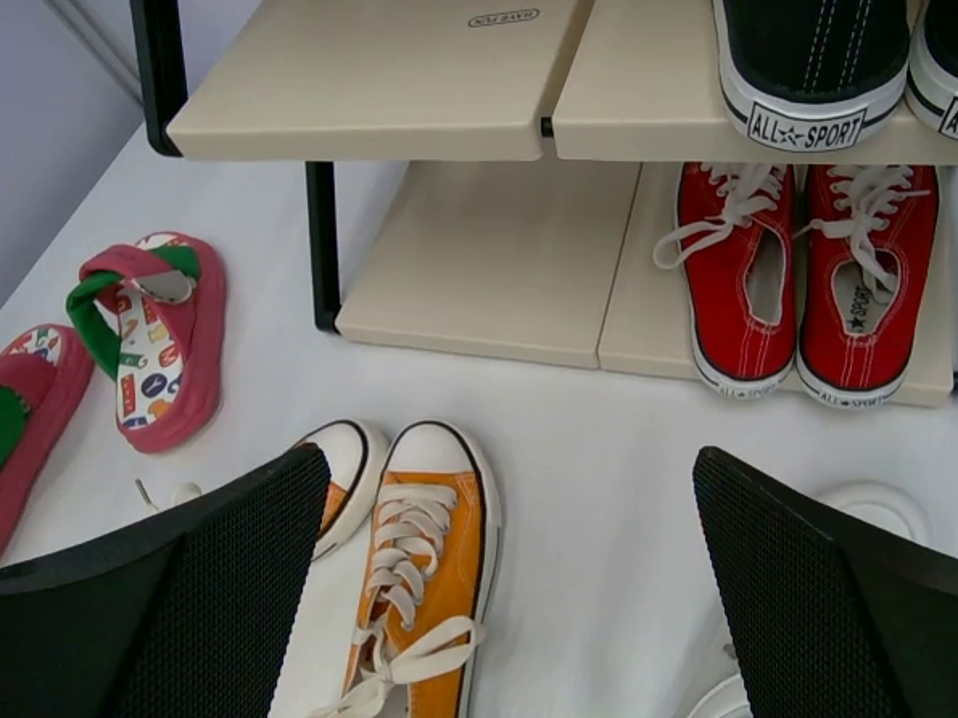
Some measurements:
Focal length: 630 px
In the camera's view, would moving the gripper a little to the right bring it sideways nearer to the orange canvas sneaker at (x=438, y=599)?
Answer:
no
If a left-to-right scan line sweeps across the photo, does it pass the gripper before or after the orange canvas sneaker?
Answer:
after
